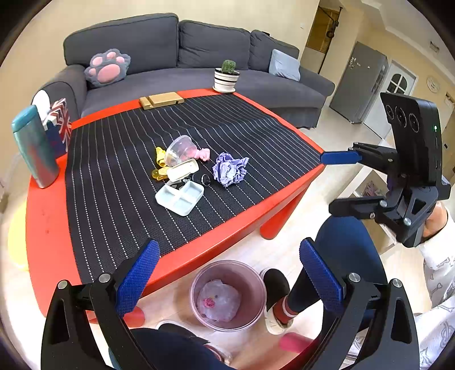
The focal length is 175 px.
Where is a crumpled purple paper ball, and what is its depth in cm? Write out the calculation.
Location: (230, 169)
Edge pixels: (212, 166), (245, 174)
Apparent size = √((245 − 212)² + (174 − 166)²) = 34 px
Actual size ≈ 5.8 cm
Distance from the camera = focal length × actual size / apparent size = 175 × 5.8 / 34 = 29.9 cm
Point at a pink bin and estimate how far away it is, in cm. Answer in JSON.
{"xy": [228, 296], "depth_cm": 54.8}
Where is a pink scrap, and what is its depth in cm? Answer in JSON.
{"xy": [202, 154], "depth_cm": 31.3}
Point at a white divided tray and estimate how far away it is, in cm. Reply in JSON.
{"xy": [180, 198], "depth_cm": 24.3}
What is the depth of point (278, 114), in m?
1.251
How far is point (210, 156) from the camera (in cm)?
33.2
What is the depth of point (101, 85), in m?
0.627
